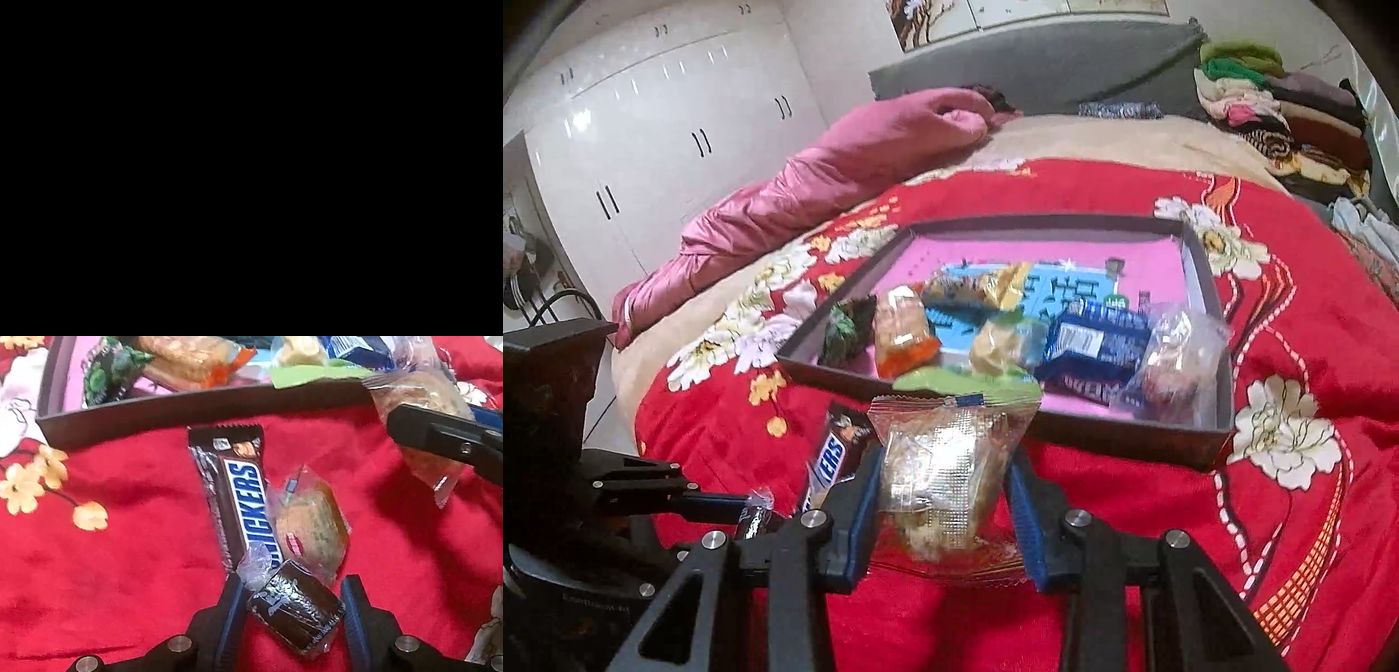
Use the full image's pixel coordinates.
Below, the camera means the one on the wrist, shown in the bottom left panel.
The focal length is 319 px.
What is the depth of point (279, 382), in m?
0.165
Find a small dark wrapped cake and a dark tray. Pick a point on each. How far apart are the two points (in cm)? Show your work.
Small dark wrapped cake: pixel (296, 613), depth ≈ 10.5 cm
Dark tray: pixel (62, 375), depth ≈ 15.5 cm
Gap across the image ≈ 19.6 cm
Depth gap = 15.5 - 10.5 = 5.0 cm
Distance = √(gap across the image² + depth gap²) = √(19.6² + 5.0²) = 20.2 cm
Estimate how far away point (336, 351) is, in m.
0.221
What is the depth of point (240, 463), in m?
0.152
